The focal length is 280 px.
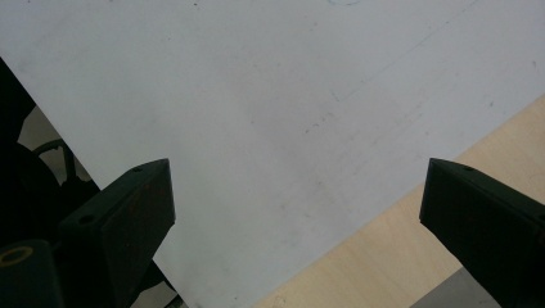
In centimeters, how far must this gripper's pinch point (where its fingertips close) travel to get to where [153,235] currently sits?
5.6

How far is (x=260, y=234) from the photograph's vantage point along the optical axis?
28.8 cm

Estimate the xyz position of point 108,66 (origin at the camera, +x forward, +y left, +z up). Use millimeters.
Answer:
(278, 164, 88)

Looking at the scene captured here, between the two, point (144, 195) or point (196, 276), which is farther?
point (196, 276)

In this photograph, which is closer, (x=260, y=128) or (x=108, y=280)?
(x=108, y=280)

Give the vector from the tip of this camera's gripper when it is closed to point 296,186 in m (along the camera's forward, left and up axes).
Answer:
(0.177, -0.016, -0.028)

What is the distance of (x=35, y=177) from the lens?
0.486 metres

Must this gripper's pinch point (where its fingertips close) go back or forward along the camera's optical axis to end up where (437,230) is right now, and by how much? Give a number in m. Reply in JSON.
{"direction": "back", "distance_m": 0.021}

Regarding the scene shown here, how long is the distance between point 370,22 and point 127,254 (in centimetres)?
30.9

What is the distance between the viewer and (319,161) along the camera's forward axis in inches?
11.44

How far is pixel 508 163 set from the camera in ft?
1.049

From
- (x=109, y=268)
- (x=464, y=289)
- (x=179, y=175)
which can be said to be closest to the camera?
(x=109, y=268)

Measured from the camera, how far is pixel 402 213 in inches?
12.42

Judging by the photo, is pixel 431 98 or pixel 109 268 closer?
pixel 109 268

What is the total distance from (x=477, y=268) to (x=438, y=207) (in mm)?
20

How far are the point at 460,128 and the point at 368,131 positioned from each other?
0.102 meters

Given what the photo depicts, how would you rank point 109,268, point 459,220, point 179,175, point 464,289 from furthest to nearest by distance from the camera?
point 464,289 → point 179,175 → point 459,220 → point 109,268

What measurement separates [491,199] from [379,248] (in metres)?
0.273

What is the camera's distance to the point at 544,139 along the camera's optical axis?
0.321m

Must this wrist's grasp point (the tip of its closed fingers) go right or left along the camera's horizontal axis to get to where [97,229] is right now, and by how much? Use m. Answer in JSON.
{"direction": "left", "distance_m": 0.045}

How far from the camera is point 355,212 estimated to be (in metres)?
0.294

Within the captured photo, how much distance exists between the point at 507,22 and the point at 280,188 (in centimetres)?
30.2

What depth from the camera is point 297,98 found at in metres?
0.288

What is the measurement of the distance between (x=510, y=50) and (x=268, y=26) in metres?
0.263

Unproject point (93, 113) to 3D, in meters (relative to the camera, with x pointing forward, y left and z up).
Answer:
(0.278, 0.179, 0.040)

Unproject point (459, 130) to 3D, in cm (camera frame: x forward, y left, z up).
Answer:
(29.8, -20.1, 2.5)

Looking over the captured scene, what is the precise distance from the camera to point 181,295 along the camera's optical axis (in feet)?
0.933
